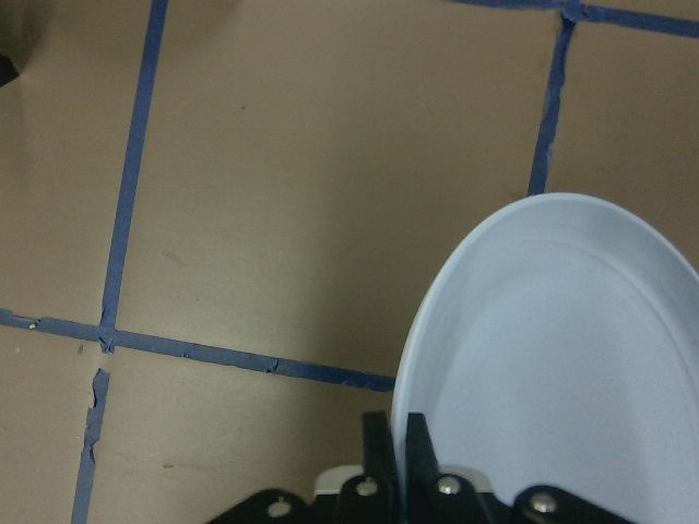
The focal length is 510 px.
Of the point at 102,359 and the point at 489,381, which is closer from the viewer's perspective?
the point at 489,381

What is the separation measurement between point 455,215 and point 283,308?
11.8cm

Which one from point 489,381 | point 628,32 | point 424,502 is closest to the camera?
point 424,502

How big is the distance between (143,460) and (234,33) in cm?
26.9

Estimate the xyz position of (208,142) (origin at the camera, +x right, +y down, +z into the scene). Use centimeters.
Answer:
(-8.8, -7.4, 31.0)

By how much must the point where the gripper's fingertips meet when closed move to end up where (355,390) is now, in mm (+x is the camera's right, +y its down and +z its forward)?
(-11, 19, 146)

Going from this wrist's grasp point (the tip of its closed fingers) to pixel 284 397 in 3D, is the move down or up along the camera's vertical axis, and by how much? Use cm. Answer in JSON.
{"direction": "down", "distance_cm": 2.4}

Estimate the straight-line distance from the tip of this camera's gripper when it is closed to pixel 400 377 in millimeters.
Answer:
24

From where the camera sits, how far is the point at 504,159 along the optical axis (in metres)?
0.301

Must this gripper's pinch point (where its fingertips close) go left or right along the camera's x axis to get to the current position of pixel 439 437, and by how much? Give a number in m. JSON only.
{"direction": "right", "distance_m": 0.019}

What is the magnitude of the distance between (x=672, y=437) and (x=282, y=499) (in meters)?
0.184

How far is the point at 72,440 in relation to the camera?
12.44 inches

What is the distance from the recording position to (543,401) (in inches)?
7.76

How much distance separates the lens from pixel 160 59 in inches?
12.24

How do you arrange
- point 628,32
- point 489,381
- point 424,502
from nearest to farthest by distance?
point 424,502
point 489,381
point 628,32

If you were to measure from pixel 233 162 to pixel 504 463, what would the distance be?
0.223 meters

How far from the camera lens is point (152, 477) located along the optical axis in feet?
1.029

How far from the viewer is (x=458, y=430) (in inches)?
7.30

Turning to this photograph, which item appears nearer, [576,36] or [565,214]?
[565,214]

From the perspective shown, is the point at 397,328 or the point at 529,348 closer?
the point at 529,348

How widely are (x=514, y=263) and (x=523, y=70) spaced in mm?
162

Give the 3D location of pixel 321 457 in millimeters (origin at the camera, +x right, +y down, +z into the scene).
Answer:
(-19, 118, 308)

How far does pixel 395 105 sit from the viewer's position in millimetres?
304

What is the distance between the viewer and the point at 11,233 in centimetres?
31.7

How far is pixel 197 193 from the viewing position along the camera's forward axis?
0.311 meters

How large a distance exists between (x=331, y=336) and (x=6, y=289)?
0.207 meters

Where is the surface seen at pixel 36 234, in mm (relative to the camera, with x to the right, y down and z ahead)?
(-197, -19, 316)
